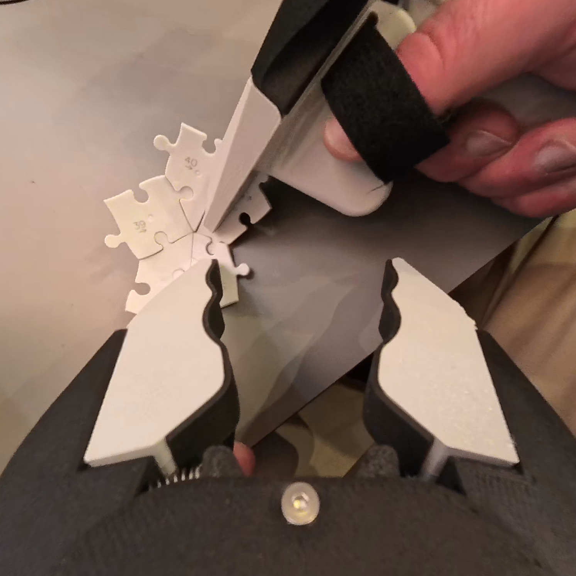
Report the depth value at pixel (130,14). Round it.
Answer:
Roughly 0.18 m.
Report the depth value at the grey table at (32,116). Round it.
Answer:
Roughly 0.17 m.
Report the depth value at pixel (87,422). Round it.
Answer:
Roughly 0.07 m.
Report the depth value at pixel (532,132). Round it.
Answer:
Roughly 0.10 m.
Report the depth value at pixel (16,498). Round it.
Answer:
Roughly 0.06 m.
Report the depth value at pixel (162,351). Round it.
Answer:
Roughly 0.08 m.
